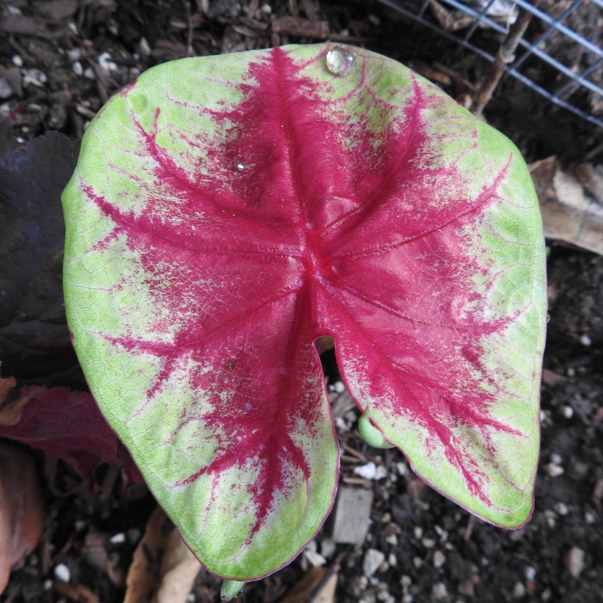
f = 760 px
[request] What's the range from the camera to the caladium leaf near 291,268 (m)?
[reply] About 0.217 m.
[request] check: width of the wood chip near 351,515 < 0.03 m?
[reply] Yep.
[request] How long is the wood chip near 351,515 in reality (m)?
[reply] About 0.022 m.
